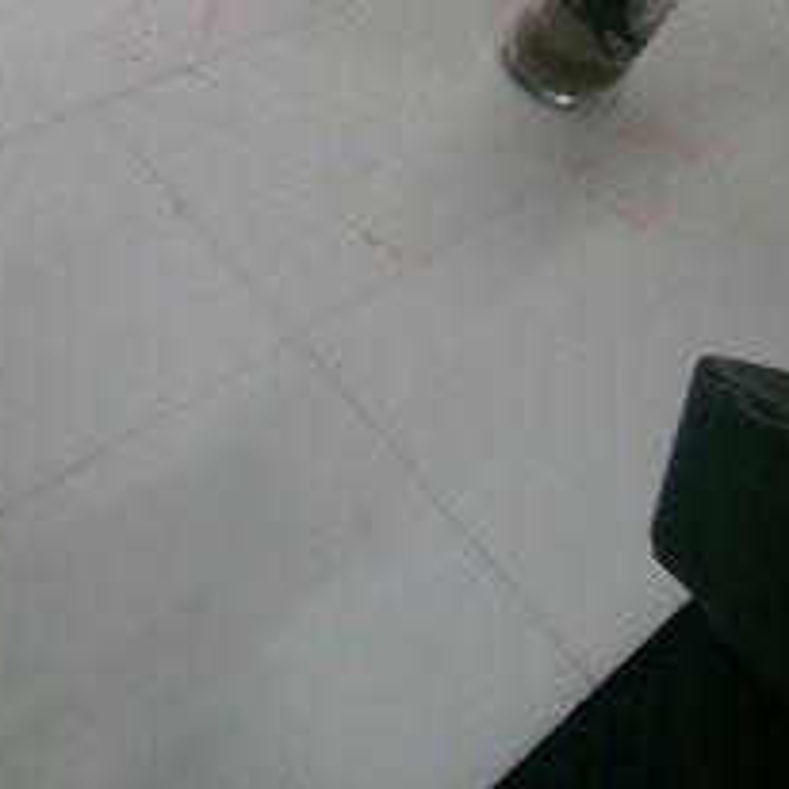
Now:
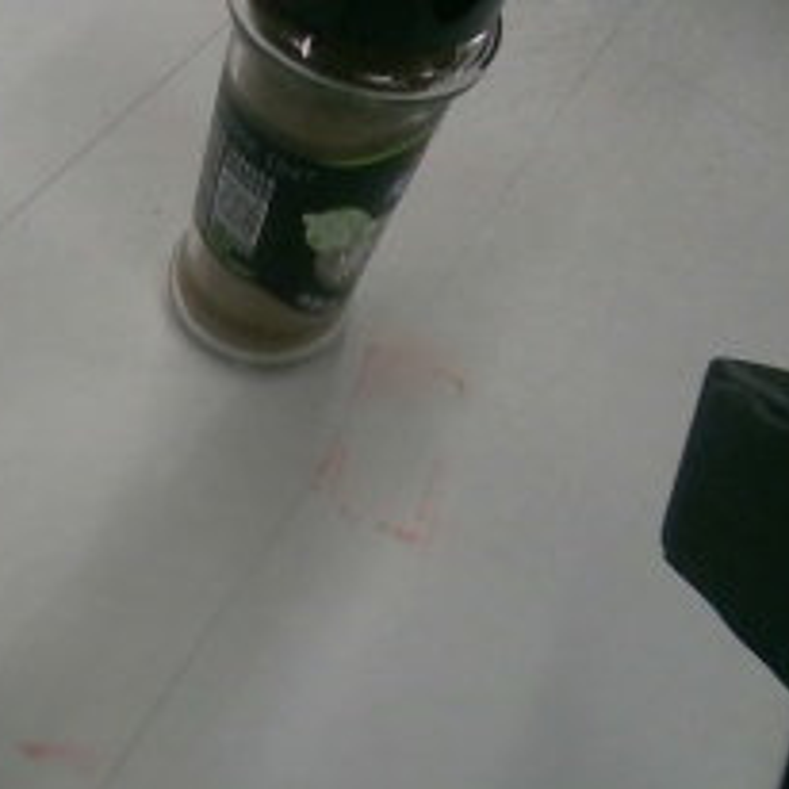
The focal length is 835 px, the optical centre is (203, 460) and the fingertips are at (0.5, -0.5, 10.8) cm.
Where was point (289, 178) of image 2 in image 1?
out of view
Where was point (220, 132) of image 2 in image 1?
out of view
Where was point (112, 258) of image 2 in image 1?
[470, 16]
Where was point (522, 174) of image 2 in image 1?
[780, 50]
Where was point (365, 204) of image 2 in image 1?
out of view
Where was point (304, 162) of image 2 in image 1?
out of view
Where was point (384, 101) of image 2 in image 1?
out of view
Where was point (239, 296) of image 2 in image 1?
[561, 29]
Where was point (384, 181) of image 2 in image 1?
out of view
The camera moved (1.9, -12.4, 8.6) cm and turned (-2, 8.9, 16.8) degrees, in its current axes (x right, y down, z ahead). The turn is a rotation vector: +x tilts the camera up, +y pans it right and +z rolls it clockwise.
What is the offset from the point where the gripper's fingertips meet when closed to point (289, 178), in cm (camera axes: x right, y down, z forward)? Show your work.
Match in image 1: out of view, so can't triangulate
Depth by eye: about 13.8 cm
Right of the camera = (x - centre x) * depth / focal length = (289 - 203) * 13.8 / 835 = 1.4 cm
Down from the camera = (y - centre y) * depth / focal length = (178 - 460) * 13.8 / 835 = -4.7 cm
Offset = (right, down, depth) - fingertips = (1.4, -4.7, 13.8) - (0.5, -0.5, 10.8) = (0.9, -4.2, 3.0) cm
If I closed now, would that point be between the fingertips? no
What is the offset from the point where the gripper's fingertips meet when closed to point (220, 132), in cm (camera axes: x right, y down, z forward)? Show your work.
Match in image 1: out of view, so can't triangulate
Depth by eye: about 14.4 cm
Right of the camera = (x - centre x) * depth / focal length = (220 - 203) * 14.4 / 835 = 0.3 cm
Down from the camera = (y - centre y) * depth / focal length = (132 - 460) * 14.4 / 835 = -5.7 cm
Offset = (right, down, depth) - fingertips = (0.3, -5.7, 14.4) - (0.5, -0.5, 10.8) = (-0.2, -5.2, 3.6) cm
If I closed now, would that point be between the fingertips? no
